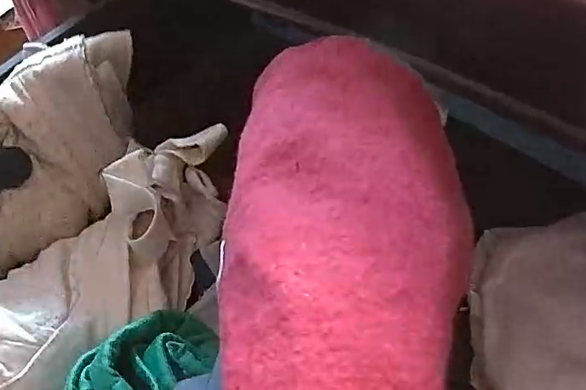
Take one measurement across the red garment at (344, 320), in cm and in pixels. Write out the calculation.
True size: about 3.6 cm
Edges: (220, 311), (451, 329)
Size in the image = sqrt((451 - 220)^2 + (329 - 311)^2) = 232 px
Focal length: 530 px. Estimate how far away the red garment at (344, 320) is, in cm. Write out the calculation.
Depth = focal length * true size / size in the image = 530 * 3.6 / 232 = 8.2 cm
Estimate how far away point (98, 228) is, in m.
0.20
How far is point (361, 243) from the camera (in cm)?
8.2
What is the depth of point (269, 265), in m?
0.08
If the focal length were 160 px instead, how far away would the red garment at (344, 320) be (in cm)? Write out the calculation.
Depth = focal length * true size / size in the image = 160 * 3.6 / 232 = 2.5 cm
